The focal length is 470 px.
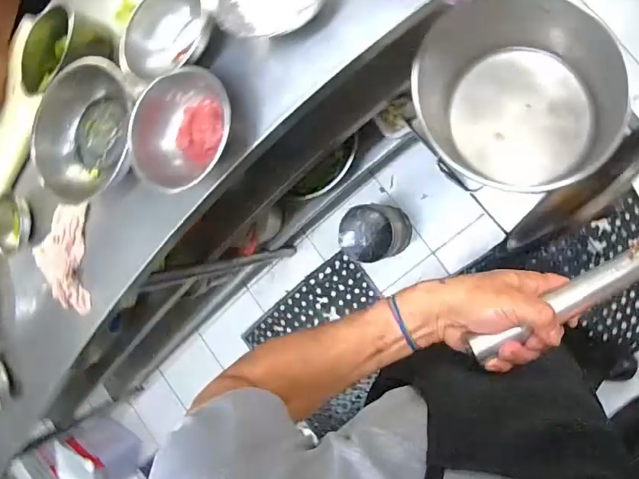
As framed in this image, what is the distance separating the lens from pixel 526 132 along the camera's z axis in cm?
96.0

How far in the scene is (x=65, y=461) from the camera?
5.623 ft

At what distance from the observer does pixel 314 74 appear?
0.61 meters

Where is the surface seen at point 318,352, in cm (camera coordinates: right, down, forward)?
(-0.2, 10.1, 41.7)

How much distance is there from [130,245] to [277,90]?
0.37 meters

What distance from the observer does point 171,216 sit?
74.4 cm

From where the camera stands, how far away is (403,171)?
1350mm

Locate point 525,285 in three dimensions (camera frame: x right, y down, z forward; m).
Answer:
(0.174, 0.038, 0.373)

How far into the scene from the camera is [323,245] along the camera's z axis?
1.50 metres

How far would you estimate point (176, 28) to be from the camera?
0.67m

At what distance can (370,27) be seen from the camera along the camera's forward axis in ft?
1.88

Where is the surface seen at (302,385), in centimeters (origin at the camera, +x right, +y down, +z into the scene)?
(-1.9, 13.3, 41.9)

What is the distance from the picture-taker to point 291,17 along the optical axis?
0.58 m
